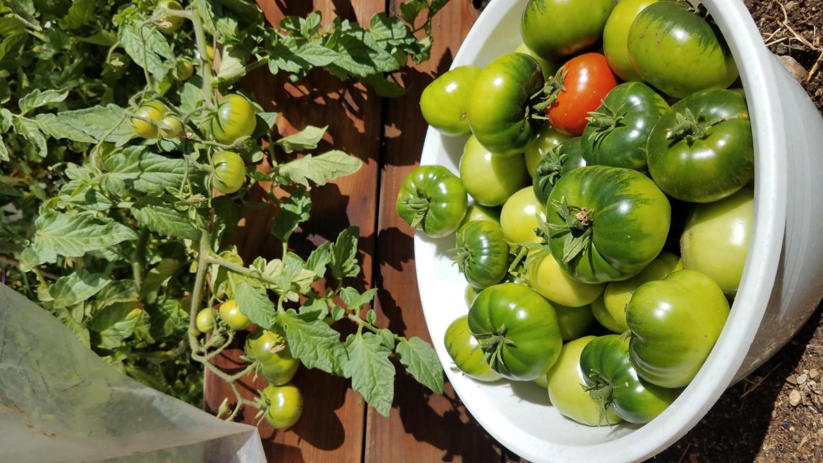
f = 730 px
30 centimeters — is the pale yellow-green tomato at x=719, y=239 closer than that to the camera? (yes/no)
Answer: no
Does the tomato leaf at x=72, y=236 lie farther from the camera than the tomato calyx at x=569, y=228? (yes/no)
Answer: yes
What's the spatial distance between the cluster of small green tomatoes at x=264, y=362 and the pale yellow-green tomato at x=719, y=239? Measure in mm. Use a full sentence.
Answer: The cluster of small green tomatoes at x=264, y=362 and the pale yellow-green tomato at x=719, y=239 sit about 341 millimeters from each other.
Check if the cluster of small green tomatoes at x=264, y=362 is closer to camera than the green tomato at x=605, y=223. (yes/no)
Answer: no
